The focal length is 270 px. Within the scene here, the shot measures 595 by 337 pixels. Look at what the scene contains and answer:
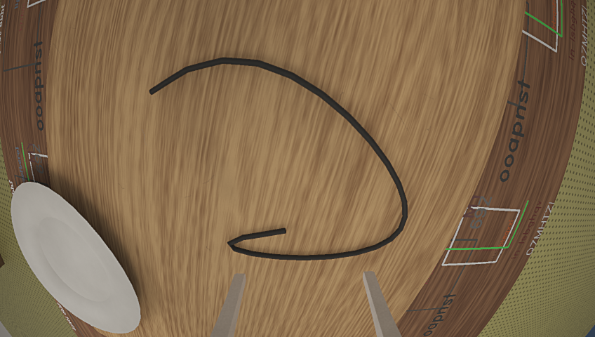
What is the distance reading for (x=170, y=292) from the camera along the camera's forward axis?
0.648 ft

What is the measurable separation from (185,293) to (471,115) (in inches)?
10.09

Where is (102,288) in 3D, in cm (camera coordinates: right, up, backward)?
(-19.8, -12.1, -19.9)

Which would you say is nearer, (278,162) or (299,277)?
(278,162)

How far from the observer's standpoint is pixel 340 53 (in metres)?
0.13

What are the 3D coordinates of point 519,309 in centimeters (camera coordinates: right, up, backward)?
(141.5, -89.6, -110.3)

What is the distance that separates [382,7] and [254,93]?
0.289 feet

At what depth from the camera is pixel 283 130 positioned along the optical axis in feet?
0.49

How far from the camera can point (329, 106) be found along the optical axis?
14.5 cm

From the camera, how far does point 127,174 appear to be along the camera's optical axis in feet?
0.53

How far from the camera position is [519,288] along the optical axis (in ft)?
3.38

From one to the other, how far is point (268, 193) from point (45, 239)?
0.840 ft

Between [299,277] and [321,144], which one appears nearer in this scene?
[321,144]

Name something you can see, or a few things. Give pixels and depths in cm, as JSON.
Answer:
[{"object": "plate", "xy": [72, 260], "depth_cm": 19.0}]

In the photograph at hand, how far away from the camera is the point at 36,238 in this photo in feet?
0.60

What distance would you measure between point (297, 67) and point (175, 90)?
0.240ft

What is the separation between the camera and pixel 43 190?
0.499 ft

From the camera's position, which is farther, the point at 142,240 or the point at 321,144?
the point at 142,240
